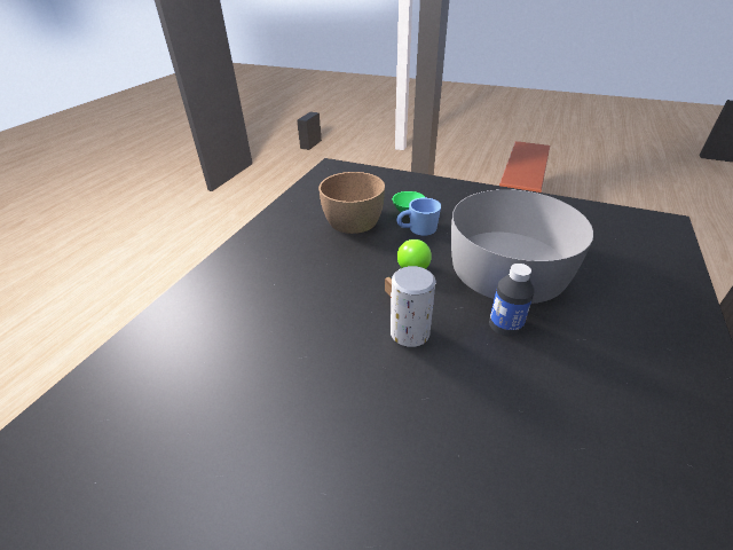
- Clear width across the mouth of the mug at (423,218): 6.3 cm
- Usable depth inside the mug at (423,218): 5.7 cm
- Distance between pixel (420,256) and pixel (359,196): 30.6 cm
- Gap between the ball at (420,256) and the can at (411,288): 11.0 cm
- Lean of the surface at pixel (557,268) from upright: 2 deg
